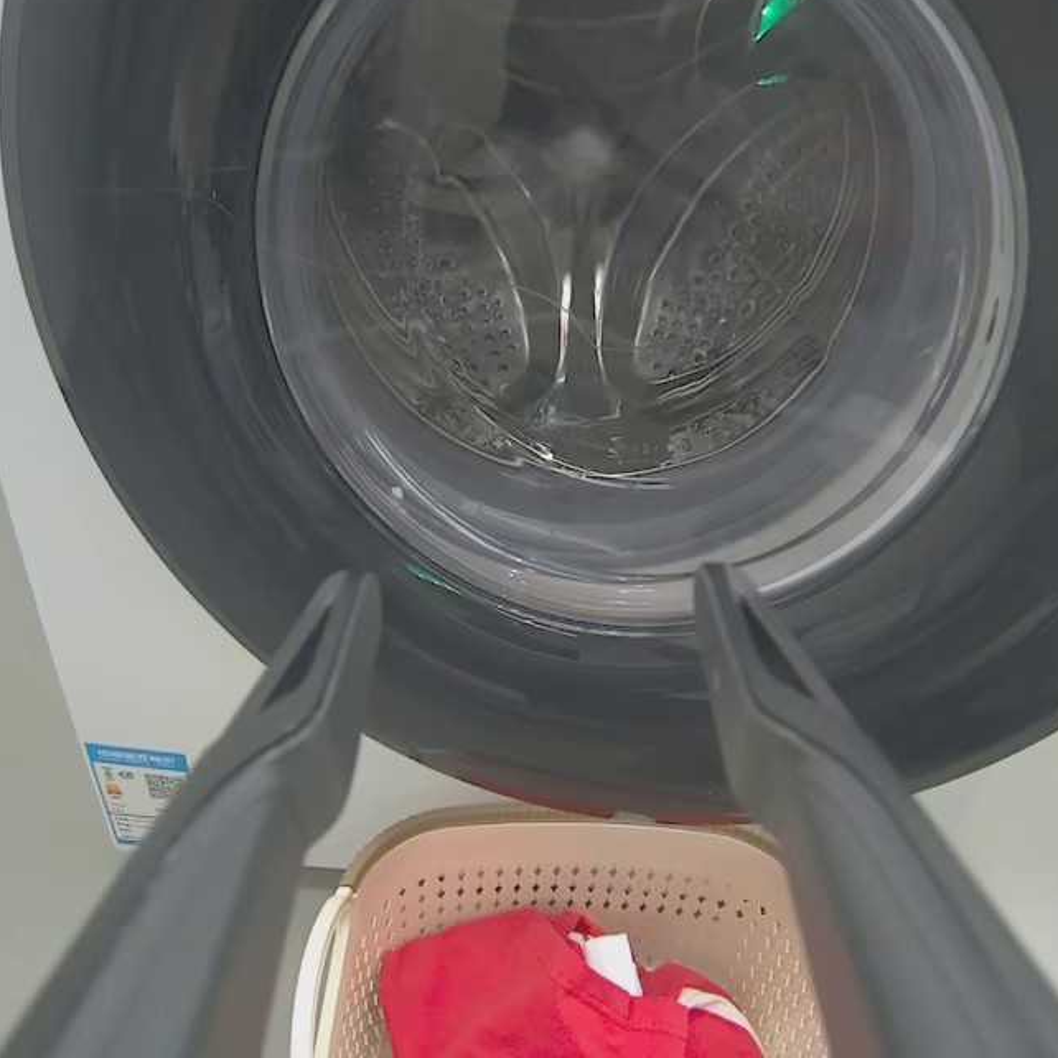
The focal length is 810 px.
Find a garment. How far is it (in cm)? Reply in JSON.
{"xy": [491, 989], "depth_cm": 41.9}
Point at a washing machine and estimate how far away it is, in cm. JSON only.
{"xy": [600, 228], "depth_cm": 37.1}
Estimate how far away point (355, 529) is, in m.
0.384
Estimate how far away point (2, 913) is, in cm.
52.0
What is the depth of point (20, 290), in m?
0.336
